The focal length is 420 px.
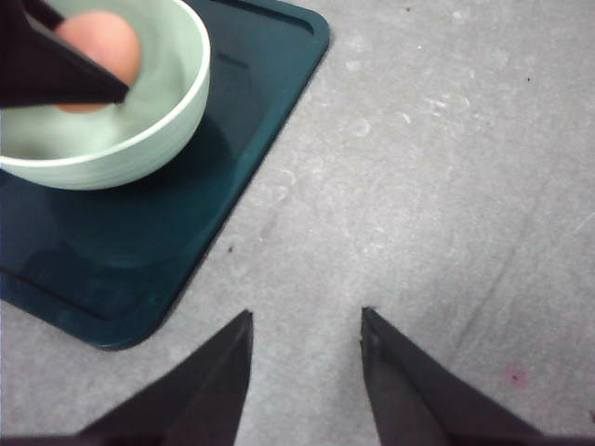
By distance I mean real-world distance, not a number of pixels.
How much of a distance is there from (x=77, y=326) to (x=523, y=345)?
220mm

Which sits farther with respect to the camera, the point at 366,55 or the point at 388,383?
the point at 366,55

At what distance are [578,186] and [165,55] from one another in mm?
262

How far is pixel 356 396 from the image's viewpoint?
0.200 m

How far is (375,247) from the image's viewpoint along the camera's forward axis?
0.236m

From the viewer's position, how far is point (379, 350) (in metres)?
0.099

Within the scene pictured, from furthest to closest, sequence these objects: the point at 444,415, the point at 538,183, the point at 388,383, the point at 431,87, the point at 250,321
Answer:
the point at 431,87
the point at 538,183
the point at 250,321
the point at 388,383
the point at 444,415

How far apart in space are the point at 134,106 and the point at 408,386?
0.246 meters

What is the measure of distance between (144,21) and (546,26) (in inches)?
11.58

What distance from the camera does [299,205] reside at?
0.816ft

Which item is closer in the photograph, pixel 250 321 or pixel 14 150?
pixel 250 321

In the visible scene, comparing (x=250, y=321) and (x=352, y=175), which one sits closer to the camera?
(x=250, y=321)

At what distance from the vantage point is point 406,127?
278 millimetres

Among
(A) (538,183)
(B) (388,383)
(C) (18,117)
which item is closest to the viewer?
(B) (388,383)

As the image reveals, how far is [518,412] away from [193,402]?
7.05 inches

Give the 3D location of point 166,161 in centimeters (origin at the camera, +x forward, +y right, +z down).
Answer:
(21.9, -7.2, -3.2)

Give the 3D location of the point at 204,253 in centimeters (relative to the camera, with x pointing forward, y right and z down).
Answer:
(23.2, -5.6, 1.7)

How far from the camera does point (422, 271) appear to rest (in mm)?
230

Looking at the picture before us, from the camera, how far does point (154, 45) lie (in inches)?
9.91

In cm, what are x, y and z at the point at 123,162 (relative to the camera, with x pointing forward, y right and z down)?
(19.1, -8.3, -2.7)

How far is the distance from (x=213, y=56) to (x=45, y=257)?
174mm

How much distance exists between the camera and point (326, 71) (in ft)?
0.989

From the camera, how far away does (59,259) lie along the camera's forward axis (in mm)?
227
